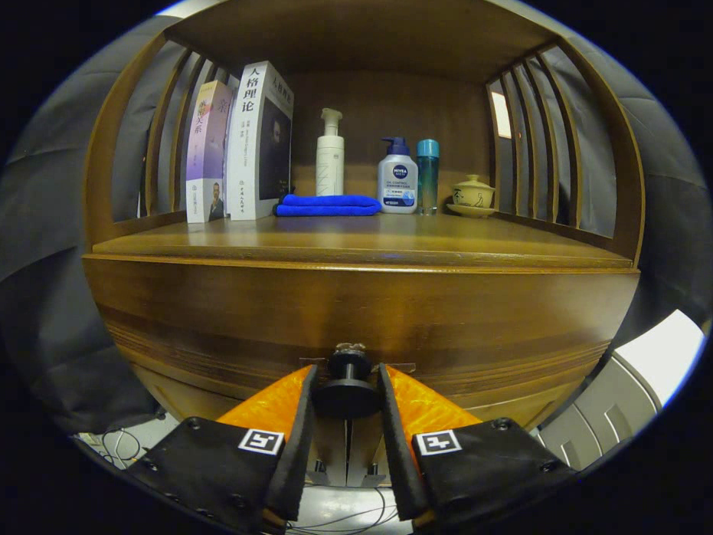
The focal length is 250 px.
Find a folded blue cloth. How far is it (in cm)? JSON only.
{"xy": [328, 205], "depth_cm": 31.4}
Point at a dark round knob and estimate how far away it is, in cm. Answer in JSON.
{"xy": [348, 395], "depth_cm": 11.3}
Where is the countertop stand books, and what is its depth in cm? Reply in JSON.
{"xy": [242, 149], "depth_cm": 24.5}
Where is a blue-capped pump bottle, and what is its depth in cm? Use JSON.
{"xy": [398, 178], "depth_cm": 34.7}
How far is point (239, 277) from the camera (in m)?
0.14
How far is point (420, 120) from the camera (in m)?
0.40
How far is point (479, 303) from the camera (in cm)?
13.7
